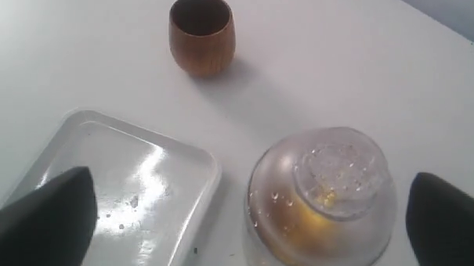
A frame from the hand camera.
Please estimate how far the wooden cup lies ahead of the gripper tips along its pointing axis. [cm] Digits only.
33.9
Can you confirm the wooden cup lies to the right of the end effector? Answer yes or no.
no
